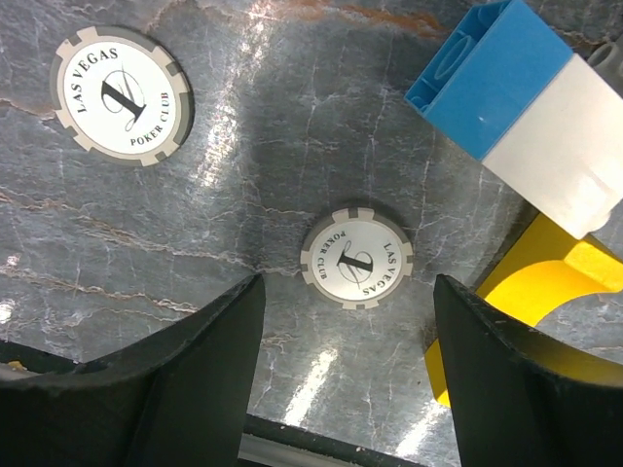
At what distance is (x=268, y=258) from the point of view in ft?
0.50

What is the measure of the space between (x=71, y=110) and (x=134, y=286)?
6.3 cm

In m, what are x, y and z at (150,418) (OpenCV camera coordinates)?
(-0.025, 0.029, 0.067)

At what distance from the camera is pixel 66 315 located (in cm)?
16.8

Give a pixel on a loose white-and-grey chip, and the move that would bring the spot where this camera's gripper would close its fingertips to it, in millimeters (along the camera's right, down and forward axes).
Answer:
(356, 258), offset (3, -10, 0)

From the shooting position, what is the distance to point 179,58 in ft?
0.41

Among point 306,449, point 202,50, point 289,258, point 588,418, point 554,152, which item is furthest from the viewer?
point 306,449

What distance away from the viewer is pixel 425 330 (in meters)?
0.16

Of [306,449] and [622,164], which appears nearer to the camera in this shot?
[622,164]

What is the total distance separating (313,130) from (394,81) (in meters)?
0.03

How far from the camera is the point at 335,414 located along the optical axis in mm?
185

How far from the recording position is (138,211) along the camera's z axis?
148mm

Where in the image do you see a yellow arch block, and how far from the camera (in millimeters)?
(547, 282), 134 millimeters

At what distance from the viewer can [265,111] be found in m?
0.13

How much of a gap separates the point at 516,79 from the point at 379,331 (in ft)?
0.34

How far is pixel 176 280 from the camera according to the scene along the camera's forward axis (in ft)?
0.52

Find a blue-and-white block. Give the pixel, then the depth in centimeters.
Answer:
(538,106), 9.4 centimeters

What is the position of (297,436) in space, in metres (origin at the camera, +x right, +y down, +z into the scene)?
(-0.007, 0.102, 0.213)

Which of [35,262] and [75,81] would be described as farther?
[35,262]

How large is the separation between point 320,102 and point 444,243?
0.06 meters
